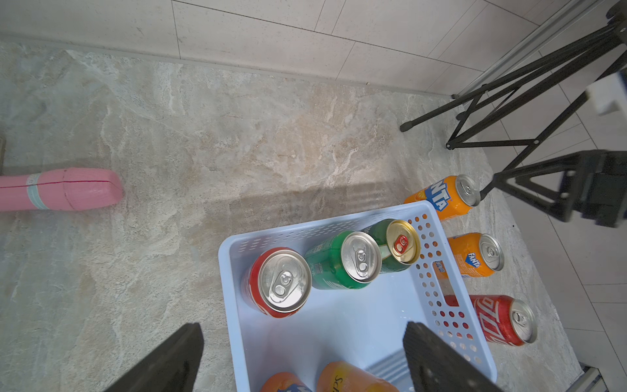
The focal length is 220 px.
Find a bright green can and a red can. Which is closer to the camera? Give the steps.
Bright green can: pixel (345, 260), depth ≈ 23.5 cm
Red can: pixel (277, 278), depth ≈ 20.3 cm
Compare the depths: 20.3 < 23.5
Closer: red can
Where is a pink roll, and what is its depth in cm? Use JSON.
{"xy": [66, 189], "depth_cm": 22.5}
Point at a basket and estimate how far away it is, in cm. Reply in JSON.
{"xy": [347, 325], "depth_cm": 32.5}
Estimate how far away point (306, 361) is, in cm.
29.1
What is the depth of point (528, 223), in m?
0.561
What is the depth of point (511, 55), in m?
0.560
